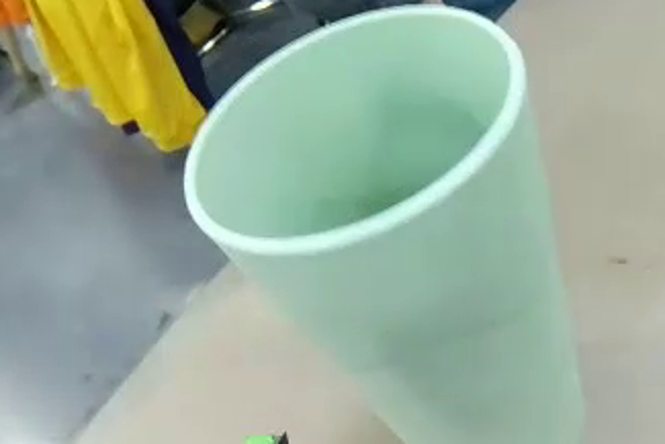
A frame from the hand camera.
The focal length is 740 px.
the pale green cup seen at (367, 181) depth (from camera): 23.1 centimetres
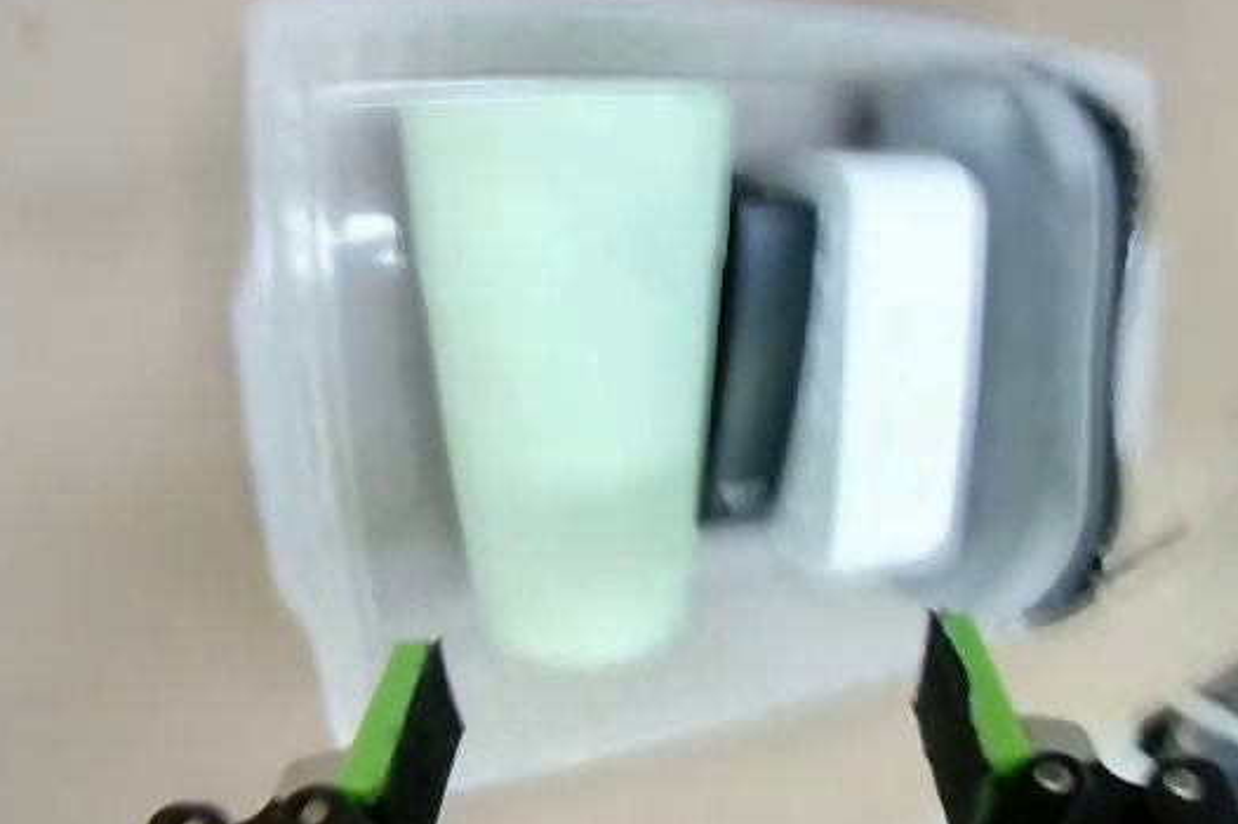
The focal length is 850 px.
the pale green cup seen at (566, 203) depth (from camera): 21.0 centimetres
